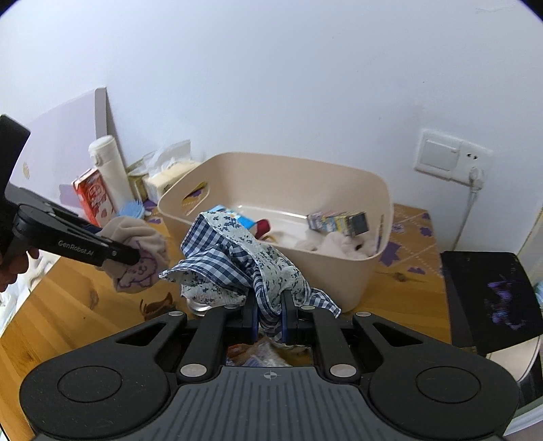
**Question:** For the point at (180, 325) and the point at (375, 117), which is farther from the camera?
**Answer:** Of the point at (180, 325) and the point at (375, 117), the camera is farther from the point at (375, 117).

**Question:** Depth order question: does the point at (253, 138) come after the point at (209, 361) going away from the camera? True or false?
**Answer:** True.

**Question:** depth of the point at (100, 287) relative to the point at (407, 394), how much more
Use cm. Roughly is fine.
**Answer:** The depth of the point at (100, 287) exceeds that of the point at (407, 394) by 31 centimetres.

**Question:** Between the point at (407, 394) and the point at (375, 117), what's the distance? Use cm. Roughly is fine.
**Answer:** The point at (407, 394) and the point at (375, 117) sit about 46 centimetres from each other.

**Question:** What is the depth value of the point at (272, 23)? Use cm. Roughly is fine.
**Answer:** The point at (272, 23) is at a depth of 33 centimetres.

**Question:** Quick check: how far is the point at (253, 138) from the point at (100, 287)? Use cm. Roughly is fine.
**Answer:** Between the point at (253, 138) and the point at (100, 287), the distance is 41 centimetres.

